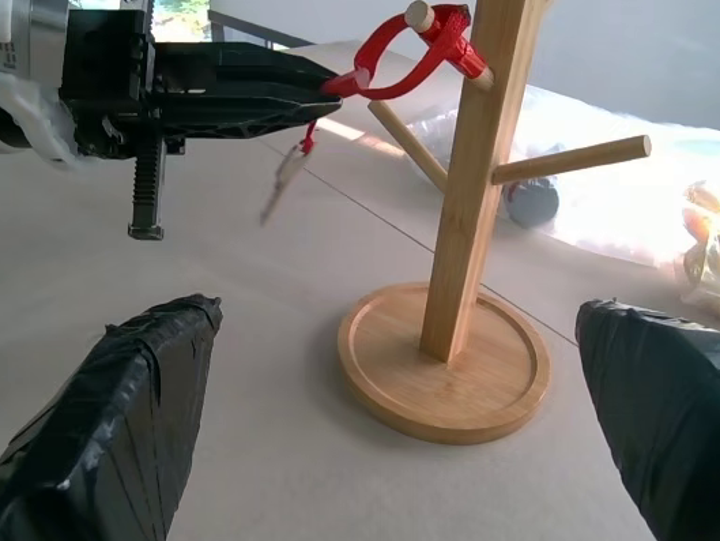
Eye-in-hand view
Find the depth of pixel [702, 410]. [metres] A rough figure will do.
0.07 metres
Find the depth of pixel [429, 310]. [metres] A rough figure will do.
0.30 metres
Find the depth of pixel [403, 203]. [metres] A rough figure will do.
0.49 metres
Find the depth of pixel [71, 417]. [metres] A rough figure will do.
0.06 metres
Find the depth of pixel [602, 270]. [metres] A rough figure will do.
0.43 metres
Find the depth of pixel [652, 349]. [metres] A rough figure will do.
0.08 metres
